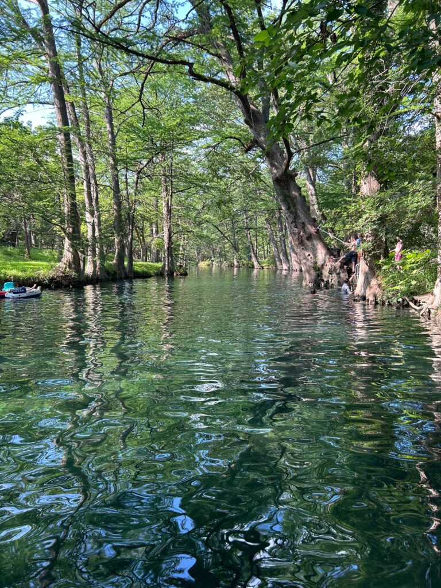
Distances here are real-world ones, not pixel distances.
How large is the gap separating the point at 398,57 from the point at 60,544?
699cm

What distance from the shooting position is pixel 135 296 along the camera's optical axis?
1488 centimetres

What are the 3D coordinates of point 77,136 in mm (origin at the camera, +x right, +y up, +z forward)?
(-7503, 8224, 18203)

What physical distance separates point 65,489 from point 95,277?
67.6 ft

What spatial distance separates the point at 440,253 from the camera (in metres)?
7.91

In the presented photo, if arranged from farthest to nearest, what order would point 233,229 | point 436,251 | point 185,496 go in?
1. point 233,229
2. point 436,251
3. point 185,496

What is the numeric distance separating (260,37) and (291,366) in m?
3.90

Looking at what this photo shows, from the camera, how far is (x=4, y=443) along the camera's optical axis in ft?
9.38

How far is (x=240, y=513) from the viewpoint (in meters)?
2.01

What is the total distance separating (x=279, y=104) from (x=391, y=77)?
3584mm

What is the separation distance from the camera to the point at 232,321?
28.8 ft

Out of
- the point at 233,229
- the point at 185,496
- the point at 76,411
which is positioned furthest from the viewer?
the point at 233,229

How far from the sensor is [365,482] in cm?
232

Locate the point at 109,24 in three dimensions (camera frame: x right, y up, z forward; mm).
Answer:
(-5063, 12322, 15922)

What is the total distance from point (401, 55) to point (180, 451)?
7.04m

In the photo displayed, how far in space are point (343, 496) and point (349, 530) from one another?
0.31m

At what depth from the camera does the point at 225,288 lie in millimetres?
19406

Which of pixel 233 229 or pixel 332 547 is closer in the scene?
pixel 332 547

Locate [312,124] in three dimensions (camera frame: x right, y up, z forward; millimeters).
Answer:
(5640, 10414, 21406)

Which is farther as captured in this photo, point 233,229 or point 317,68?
point 233,229

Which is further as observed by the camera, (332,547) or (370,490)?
(370,490)

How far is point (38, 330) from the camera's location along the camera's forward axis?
766 cm

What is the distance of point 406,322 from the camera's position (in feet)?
28.1
